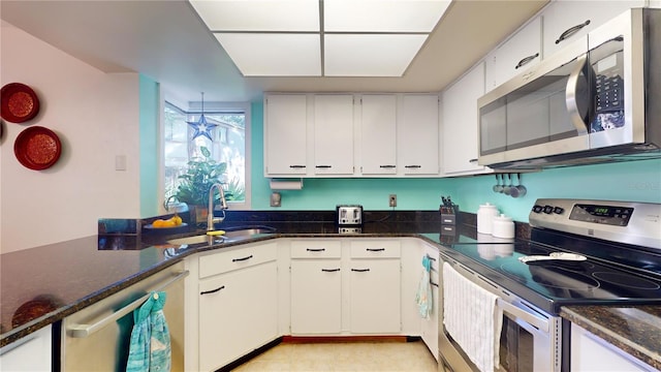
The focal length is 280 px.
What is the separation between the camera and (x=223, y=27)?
4.99 feet

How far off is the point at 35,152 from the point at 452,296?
9.74 feet

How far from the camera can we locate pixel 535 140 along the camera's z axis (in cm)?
118

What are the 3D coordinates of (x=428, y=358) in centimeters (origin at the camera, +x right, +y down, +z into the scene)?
(71, 124, 202)

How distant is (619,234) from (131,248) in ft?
7.74

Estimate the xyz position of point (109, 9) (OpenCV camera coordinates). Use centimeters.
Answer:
(-108, -86, 136)

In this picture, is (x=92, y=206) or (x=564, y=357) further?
(x=92, y=206)

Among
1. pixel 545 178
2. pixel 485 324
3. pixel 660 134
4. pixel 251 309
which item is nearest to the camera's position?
pixel 660 134

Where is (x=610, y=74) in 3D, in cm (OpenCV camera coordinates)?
(87, -34, 86)

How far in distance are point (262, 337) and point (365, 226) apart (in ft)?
3.97

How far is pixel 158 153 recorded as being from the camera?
232 centimetres

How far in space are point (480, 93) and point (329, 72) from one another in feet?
3.51

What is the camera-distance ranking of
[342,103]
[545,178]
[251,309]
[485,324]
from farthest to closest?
[342,103]
[251,309]
[545,178]
[485,324]

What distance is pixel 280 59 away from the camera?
190 centimetres

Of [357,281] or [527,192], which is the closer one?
[527,192]

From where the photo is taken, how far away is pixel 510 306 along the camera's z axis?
105cm

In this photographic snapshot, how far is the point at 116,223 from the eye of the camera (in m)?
2.07

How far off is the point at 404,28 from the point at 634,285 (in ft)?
4.84

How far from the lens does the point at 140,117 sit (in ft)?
6.92

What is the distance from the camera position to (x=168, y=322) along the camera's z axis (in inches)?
56.7

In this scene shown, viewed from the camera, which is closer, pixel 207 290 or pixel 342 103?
pixel 207 290

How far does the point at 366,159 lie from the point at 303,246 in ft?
3.17

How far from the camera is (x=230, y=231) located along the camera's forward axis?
8.16ft
